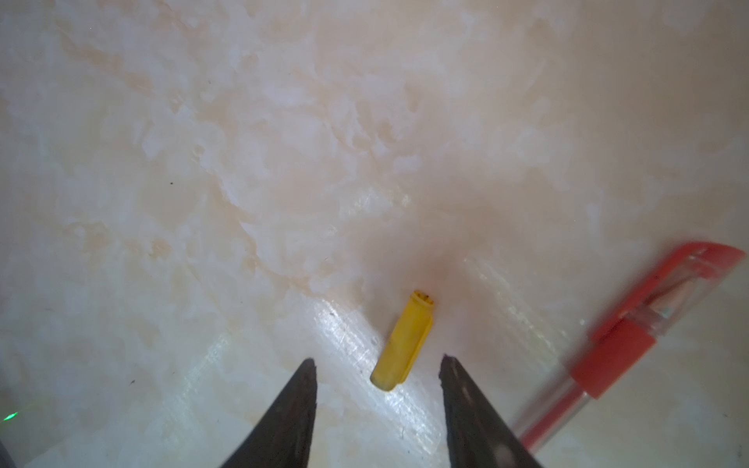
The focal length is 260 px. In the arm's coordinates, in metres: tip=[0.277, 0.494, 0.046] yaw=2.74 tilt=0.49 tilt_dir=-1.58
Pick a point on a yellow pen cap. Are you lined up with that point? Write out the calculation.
Yellow pen cap: pixel (405, 344)
Where the gripper would land: (388, 345)
Offset right in the picture ≈ 0.008 m
Offset up in the picture ≈ 0.002 m
Picture right, in the arm's axes = (cos(yaw), sin(yaw)) = (cos(2.74), sin(2.74)) = (-0.920, 0.391)
Picture up, in the arm's axes = (-sin(yaw), cos(yaw)) = (-0.391, -0.920)
Move = offset right · picture right + offset up · picture up = 0.008 · (-0.920, 0.391) + 0.002 · (-0.391, -0.920) = (-0.008, 0.001) m
Goal = tip + move = (0.277, 0.494) + (-0.008, 0.001) = (0.269, 0.495) m
Distance to move = √((-0.008)² + 0.001²) = 0.008 m
Lined up (within 0.02 m)? 0.008 < 0.02, so yes
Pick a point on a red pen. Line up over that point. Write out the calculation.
Red pen: pixel (628, 348)
Where the gripper would land: (388, 345)
Offset right in the picture ≈ 0.092 m
Offset up in the picture ≈ 0.008 m
Picture right, in the arm's axes = (cos(yaw), sin(yaw)) = (cos(2.74), sin(2.74)) = (-0.920, 0.391)
Picture up, in the arm's axes = (-sin(yaw), cos(yaw)) = (-0.391, -0.920)
Move = offset right · picture right + offset up · picture up = 0.092 · (-0.920, 0.391) + 0.008 · (-0.391, -0.920) = (-0.088, 0.029) m
Goal = tip + move = (0.277, 0.494) + (-0.088, 0.029) = (0.189, 0.523) m
Distance to move = √((-0.088)² + 0.029²) = 0.093 m
Lined up to begin with (within 0.02 m)? 0.093 ≥ 0.02, so no
